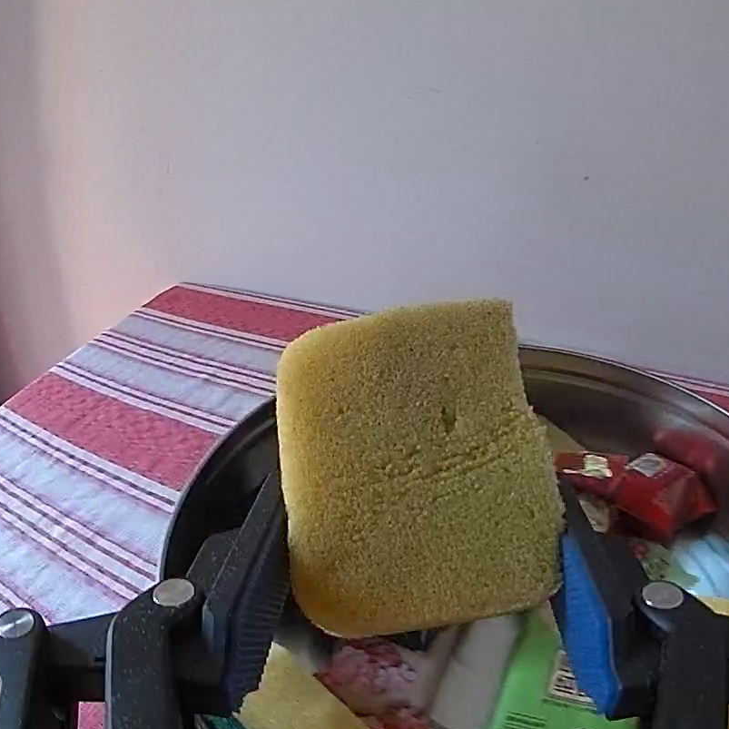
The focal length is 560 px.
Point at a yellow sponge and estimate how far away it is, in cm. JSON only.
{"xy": [425, 512], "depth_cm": 9.5}
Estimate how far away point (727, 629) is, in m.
0.068
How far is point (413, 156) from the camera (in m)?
0.384
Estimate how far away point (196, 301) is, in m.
0.477
